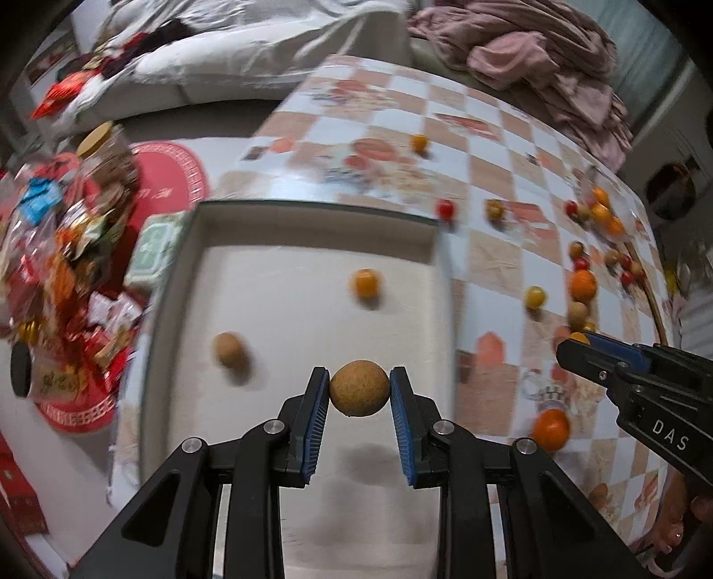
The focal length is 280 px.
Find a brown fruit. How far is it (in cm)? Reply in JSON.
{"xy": [578, 310], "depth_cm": 21.3}
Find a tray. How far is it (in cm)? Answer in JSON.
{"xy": [266, 272], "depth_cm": 21.0}
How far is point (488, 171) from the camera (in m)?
0.286
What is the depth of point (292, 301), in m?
0.203
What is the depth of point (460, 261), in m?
0.236
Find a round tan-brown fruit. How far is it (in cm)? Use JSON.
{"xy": [360, 389], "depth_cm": 10.8}
